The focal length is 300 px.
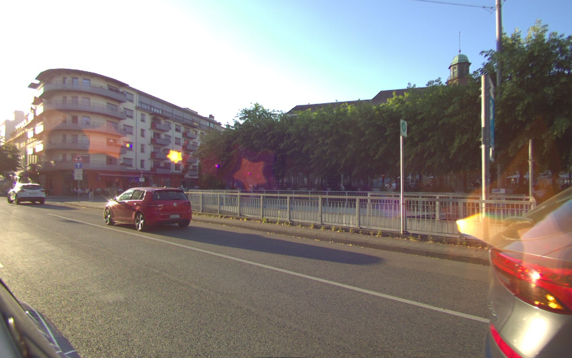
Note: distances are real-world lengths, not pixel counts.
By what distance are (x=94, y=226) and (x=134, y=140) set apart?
47060 mm

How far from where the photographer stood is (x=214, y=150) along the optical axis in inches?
1149

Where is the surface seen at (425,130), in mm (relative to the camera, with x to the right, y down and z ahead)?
(8332, -2686, 17211)

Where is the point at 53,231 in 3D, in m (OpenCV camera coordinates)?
(-7.49, 1.70, 9.74)

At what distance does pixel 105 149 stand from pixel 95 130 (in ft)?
10.1

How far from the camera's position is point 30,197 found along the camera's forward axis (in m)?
23.8

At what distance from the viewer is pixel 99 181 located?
46.3 m

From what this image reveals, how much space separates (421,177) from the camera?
19291 millimetres

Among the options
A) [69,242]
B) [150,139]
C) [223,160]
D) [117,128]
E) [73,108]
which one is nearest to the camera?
[69,242]

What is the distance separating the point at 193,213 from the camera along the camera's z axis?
9.78m

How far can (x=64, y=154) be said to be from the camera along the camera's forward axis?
44.3 m

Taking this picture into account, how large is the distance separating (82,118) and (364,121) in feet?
145

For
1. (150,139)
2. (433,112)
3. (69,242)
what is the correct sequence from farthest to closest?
(150,139) > (433,112) > (69,242)

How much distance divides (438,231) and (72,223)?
47.1 ft

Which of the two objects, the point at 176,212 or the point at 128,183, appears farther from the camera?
the point at 128,183

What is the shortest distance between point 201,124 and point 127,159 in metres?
25.9

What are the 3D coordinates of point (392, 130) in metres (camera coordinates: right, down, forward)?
(7.06, -2.92, 18.92)

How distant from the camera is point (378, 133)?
19.9 metres

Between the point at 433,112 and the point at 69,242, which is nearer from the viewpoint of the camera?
the point at 69,242

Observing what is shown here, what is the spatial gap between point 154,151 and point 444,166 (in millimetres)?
54431

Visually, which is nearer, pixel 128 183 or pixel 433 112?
pixel 433 112

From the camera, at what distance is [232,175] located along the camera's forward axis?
1088 inches

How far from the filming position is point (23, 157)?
204 feet
